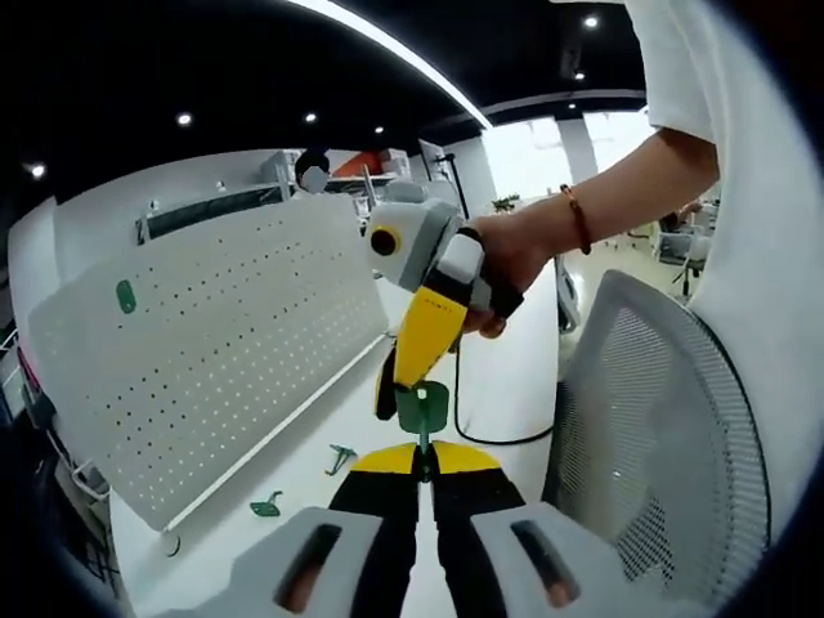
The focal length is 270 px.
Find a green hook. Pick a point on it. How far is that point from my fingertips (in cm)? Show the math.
Where the fingertips would meet: pixel (413, 420), depth ~ 12.4 cm
Green hook: pixel (422, 407), depth ~ 12.5 cm
Ahead = object depth - fingertip depth = 12.5 - 12.4 = 0.1 cm
Right of the fingertips ~ 0.4 cm
Down from the fingertips ~ -0.6 cm
Total distance = sqrt(ahead**2 + right**2 + down**2) = sqrt(0.1**2 + 0.4**2 + (-0.6)**2) = 0.7 cm
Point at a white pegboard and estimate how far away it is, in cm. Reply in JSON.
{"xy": [219, 348], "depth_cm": 33.1}
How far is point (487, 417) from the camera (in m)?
0.34
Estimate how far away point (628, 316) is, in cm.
22.1
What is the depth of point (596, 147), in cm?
380.8
